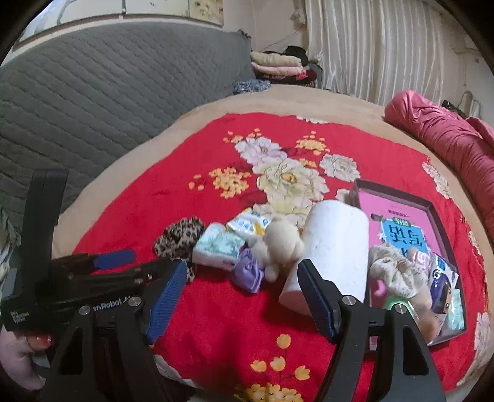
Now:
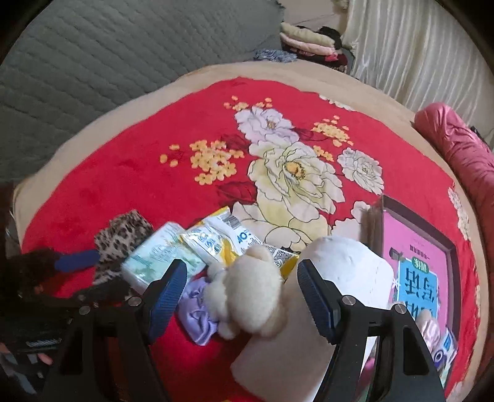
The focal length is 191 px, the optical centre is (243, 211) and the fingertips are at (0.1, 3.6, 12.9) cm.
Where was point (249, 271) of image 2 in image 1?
[277, 226]
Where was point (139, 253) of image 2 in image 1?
[201, 240]
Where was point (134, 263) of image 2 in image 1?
[201, 245]
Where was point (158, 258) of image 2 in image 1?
[215, 240]
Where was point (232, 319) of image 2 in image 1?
[274, 258]
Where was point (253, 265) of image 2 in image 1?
[278, 224]
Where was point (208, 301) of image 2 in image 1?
[255, 253]
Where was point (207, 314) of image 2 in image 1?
[257, 262]
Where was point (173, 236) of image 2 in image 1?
[218, 229]
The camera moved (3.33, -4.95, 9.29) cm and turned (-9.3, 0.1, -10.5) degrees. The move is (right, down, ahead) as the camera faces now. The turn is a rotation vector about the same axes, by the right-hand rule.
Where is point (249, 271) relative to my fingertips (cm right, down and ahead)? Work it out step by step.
Same point in image 1: (277, 226)
Lens distortion: small
Without the rotation = (277, 226) rotated by (9.3, -0.1, 10.5) degrees = (276, 201)
Disparity in y = 201 − 271 = -70 px
Pixels from centre = 201 − 211 = -10 px
Depth = (focal length × move down − pixels from centre × move ahead) ÷ disparity = (191 × (-4.95) − (-10) × 9.29) ÷ (-70) = (-945.45 − (-92.9)) ÷ (-70) = -852.55 ÷ (-70) = 12.2 cm
Right of the camera = (x − centre x) × depth ÷ focal length = (249 − 243) × 12.2 ÷ 191 = 0.4 cm
Down from the camera = (y − centre y) × depth ÷ focal length = (271 − 211) × 12.2 ÷ 191 = 3.8 cm
From the fingertips = (right, down, depth) − fingertips = (0.4, 3.8, 12.2) − (0.1, 3.6, 12.9) = (0.3, 0.2, -0.7) cm
Is that point where the fingertips would close? yes
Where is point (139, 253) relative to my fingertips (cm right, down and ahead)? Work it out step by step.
Same point in image 1: (201, 240)
Lens distortion: too large to triangulate
Estimated depth ≈ 14.4 cm
Right of the camera ≈ -9.0 cm
Down from the camera ≈ 3.6 cm
From the fingertips = (right, down, depth) − fingertips = (-9.0, 3.6, 14.4) − (0.1, 3.6, 12.9) = (-9.1, 0.0, 1.5) cm
Is that point where the fingertips would close? no
